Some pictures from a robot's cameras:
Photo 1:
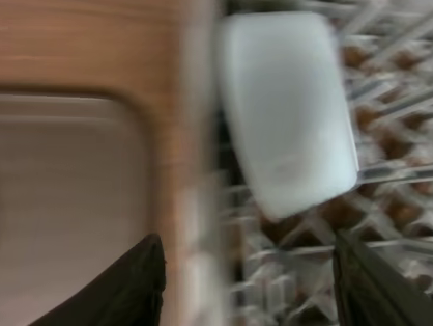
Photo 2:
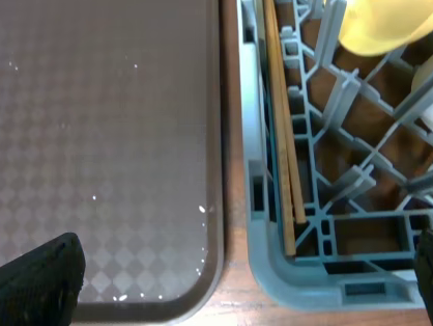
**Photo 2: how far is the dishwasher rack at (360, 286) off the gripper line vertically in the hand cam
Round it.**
6 centimetres down.

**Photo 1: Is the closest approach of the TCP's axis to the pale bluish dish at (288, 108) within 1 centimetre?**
No.

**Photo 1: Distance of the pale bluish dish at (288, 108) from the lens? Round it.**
17 centimetres.

